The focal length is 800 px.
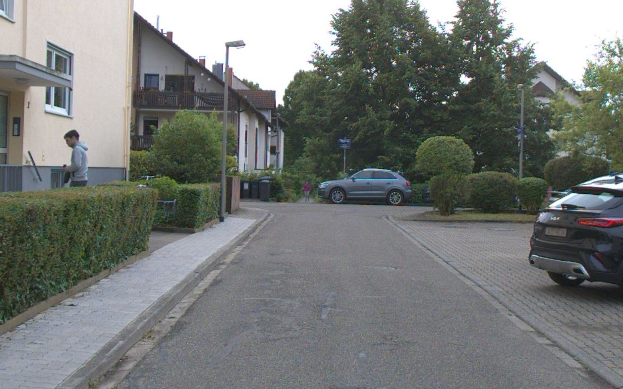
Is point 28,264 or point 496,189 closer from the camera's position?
point 28,264

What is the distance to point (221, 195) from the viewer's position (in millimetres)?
20900

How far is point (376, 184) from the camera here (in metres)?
36.0

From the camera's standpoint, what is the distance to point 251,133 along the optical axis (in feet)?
205

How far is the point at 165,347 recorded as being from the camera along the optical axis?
7014 millimetres

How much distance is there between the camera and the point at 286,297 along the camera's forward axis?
9390 millimetres

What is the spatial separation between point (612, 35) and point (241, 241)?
57.7 ft

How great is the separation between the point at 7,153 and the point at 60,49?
9.74 ft

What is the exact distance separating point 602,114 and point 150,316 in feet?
72.5

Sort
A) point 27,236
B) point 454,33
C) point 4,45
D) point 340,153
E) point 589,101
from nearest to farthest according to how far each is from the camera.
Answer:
1. point 27,236
2. point 4,45
3. point 589,101
4. point 454,33
5. point 340,153

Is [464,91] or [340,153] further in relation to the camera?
[340,153]

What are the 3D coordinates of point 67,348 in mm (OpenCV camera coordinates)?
(-1967, 1179, 6567)

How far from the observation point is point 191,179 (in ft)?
69.3

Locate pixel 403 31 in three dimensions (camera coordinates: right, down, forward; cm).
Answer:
(500, -848, 4336)

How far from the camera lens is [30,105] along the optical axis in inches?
605

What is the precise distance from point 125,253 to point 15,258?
422 centimetres

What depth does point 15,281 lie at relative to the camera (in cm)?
673

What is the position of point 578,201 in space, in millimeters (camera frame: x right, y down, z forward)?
(3615, 97, 10772)

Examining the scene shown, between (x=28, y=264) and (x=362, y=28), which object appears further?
(x=362, y=28)

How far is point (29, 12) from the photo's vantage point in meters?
15.2

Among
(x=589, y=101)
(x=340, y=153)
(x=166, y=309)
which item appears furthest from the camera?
(x=340, y=153)

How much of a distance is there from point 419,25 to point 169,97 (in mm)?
18948

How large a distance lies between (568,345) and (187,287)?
15.1ft
